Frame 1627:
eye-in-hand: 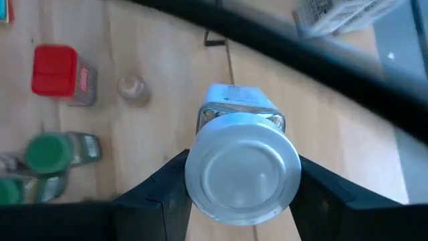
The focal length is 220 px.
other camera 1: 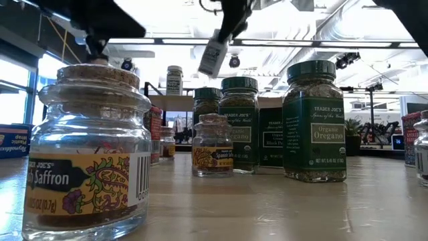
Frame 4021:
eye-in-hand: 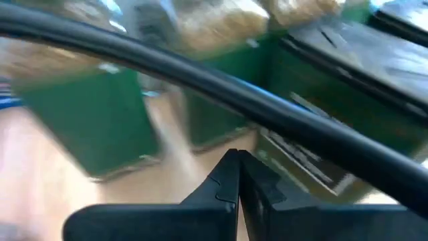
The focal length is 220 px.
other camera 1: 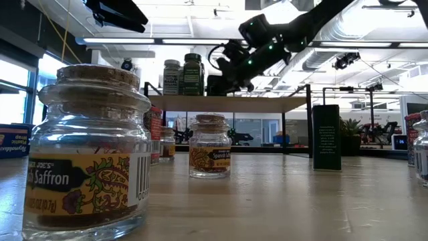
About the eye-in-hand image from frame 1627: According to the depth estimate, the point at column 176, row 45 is 38.4 cm from the camera.
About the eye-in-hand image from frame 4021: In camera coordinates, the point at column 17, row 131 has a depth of 33.3 cm.
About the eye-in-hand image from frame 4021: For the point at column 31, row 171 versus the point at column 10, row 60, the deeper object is the point at column 31, row 171.
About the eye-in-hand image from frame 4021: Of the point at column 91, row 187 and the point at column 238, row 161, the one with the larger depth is the point at column 91, row 187.
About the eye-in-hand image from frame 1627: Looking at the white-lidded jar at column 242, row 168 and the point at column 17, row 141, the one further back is the point at column 17, row 141.
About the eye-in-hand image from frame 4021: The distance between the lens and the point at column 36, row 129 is 33.6 cm.
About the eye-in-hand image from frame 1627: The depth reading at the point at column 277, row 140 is 7.9 cm.
